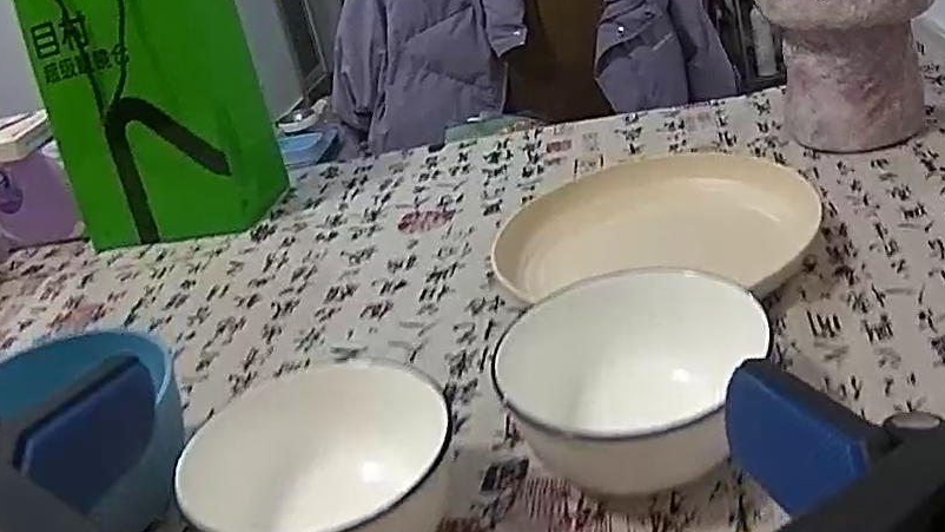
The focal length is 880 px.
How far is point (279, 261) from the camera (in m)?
0.659
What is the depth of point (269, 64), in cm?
359.9
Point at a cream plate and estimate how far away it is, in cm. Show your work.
Position in the image: (738, 219)
Endpoints: (499, 232), (820, 219)
Apparent size = √((820 - 499)² + (232 - 219)²) = 321 px
True size ≈ 20.0 cm
Distance from the camera = focal length × true size / apparent size = 880 × 20.0 / 321 = 54.8 cm
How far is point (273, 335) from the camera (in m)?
0.551
